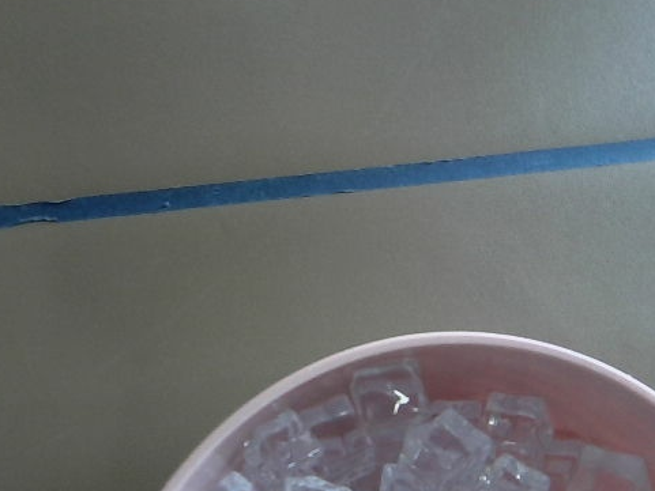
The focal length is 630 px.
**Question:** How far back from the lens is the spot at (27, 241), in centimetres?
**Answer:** About 26.8 cm.

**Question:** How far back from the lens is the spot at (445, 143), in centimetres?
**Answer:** About 28.8 cm.

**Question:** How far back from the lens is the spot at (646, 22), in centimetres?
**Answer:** About 30.2 cm.

